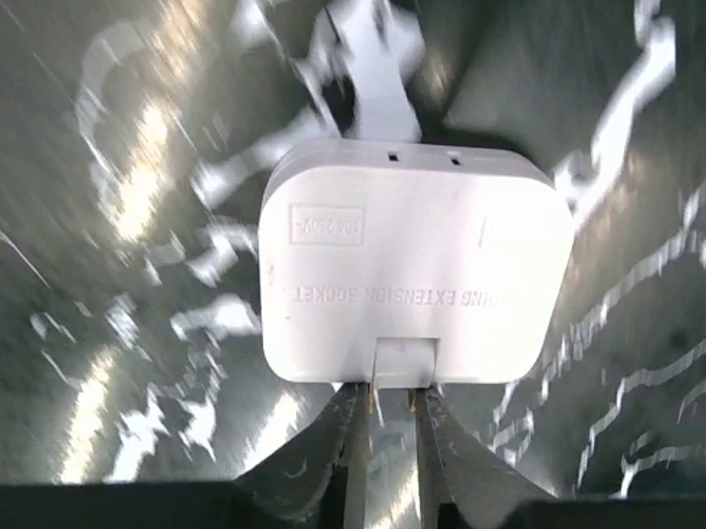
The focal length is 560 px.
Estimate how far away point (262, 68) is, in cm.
10.7
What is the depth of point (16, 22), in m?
0.098
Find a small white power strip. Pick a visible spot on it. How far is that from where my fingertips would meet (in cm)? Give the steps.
Where the fingertips would meet: at (396, 387), depth ≈ 14.9 cm
Small white power strip: at (416, 258), depth ≈ 11.4 cm
Ahead = object depth − fingertip depth = 11.4 − 14.9 = -3.5 cm
Right of the fingertips ≈ 0.5 cm
Down from the fingertips ≈ -3.1 cm
Straight-line distance = √(ahead² + right² + down²) = √((-3.5)² + 0.5² + (-3.1)²) = 4.7 cm
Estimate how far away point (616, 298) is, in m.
0.147
